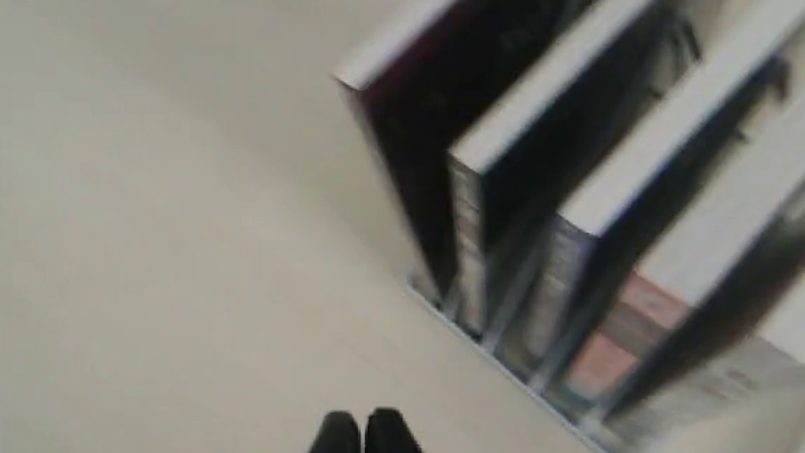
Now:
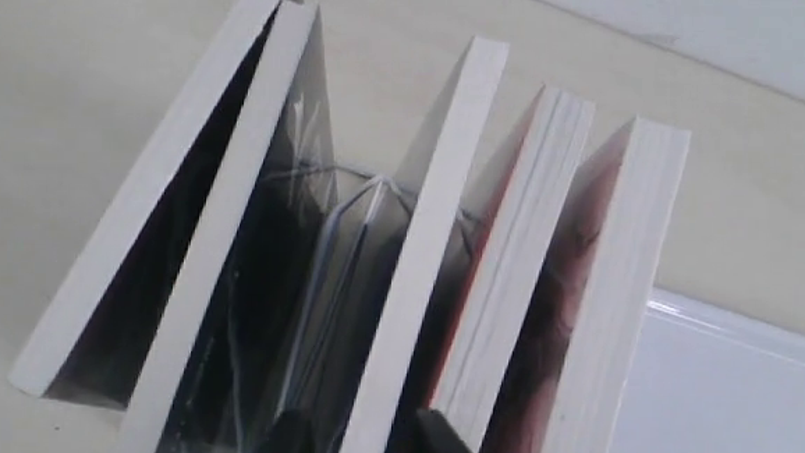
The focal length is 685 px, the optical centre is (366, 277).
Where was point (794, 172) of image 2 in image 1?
out of view
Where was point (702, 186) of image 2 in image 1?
out of view
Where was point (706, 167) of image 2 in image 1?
out of view
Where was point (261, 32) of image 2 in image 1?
out of view
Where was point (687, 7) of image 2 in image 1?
out of view
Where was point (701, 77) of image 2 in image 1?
out of view
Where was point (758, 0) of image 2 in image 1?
out of view
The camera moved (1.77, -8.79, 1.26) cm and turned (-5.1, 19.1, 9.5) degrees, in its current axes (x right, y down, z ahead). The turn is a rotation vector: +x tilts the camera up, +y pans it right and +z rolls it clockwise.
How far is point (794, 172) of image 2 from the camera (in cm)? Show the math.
Match in image 1: out of view, so can't triangulate
Depth by eye ≈ 43.6 cm
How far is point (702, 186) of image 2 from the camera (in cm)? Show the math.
Match in image 1: out of view, so can't triangulate
Depth by eye ≈ 43.0 cm
